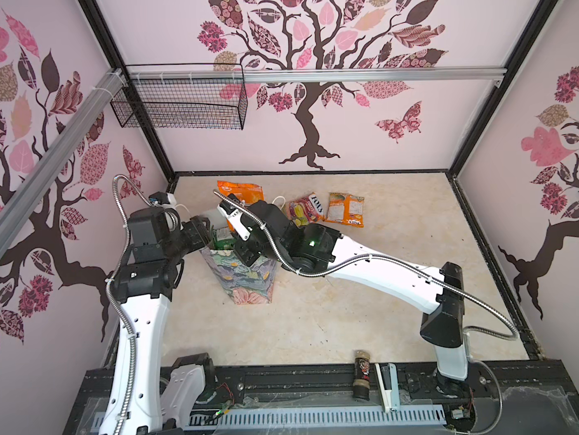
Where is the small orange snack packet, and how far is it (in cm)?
(349, 209), 108.0 cm
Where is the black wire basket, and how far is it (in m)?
(168, 94), 0.961 m
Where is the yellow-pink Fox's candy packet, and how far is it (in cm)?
(305, 210), 106.4 cm
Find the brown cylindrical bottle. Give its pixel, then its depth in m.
(361, 384), 0.733 m
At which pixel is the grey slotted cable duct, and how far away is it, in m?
(302, 417), 0.713 m
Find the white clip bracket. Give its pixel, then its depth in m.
(391, 400), 0.709 m
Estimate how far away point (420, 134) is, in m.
1.170
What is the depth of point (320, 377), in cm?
78.0
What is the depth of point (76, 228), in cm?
74.8
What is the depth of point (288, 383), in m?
0.768
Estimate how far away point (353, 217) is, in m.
1.047
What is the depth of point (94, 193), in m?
0.814
